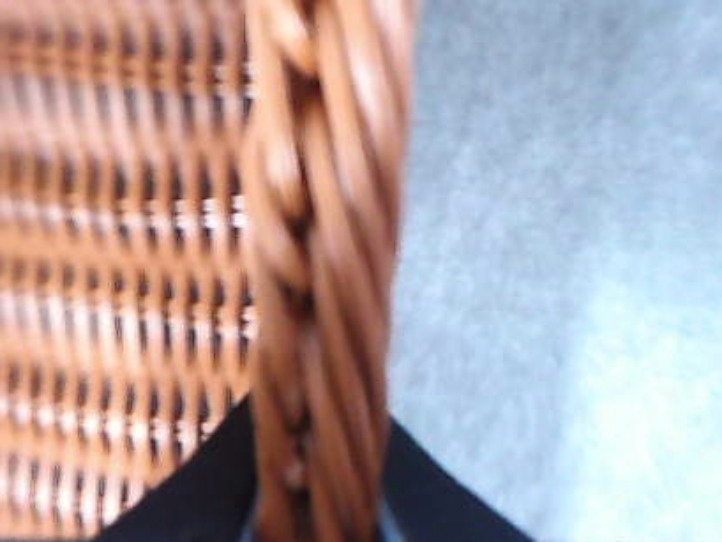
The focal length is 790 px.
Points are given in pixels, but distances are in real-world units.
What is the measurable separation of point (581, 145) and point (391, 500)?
8.2 cm

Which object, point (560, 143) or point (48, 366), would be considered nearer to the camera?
point (560, 143)

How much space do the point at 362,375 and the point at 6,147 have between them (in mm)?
111

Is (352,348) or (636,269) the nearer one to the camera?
(352,348)

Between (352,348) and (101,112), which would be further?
(101,112)

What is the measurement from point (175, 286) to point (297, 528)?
0.083 m

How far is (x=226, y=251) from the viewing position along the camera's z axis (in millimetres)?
156

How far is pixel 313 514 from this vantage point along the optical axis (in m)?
0.086

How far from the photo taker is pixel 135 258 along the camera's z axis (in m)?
0.160

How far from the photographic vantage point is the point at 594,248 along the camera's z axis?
15.1 cm

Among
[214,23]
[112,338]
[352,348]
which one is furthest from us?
[112,338]

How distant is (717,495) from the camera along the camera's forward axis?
0.166 m

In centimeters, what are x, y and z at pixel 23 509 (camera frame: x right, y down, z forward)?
(-7.7, 5.4, 18.0)

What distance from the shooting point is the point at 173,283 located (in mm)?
160

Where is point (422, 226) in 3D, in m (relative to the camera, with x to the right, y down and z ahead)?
(0.012, -0.009, 0.154)

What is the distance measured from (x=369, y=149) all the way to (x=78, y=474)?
13.2cm

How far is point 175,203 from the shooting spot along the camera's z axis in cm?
15.6

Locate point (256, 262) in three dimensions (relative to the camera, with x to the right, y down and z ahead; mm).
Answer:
(-11, -1, 81)

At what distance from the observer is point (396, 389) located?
16.8cm

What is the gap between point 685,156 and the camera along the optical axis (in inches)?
5.63

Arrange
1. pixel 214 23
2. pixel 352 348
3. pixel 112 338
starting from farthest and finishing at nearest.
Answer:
pixel 112 338, pixel 214 23, pixel 352 348

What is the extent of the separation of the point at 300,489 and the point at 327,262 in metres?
0.026

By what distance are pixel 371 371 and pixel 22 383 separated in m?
0.119
